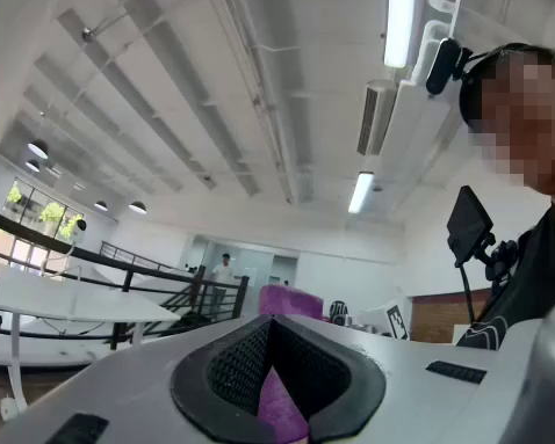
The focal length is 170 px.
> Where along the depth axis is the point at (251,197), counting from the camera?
Roughly 5.46 m.
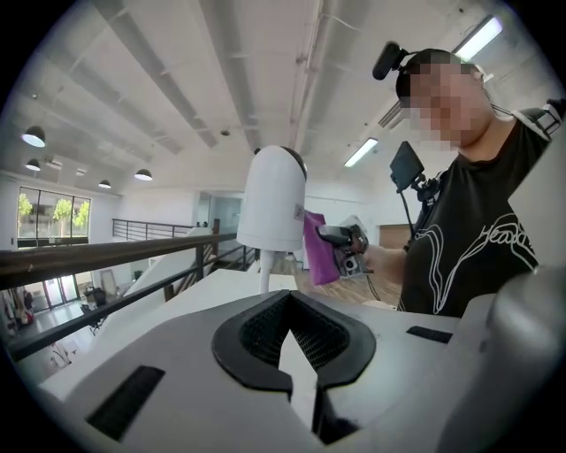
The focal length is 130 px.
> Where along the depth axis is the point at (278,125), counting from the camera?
Roughly 2.99 m.
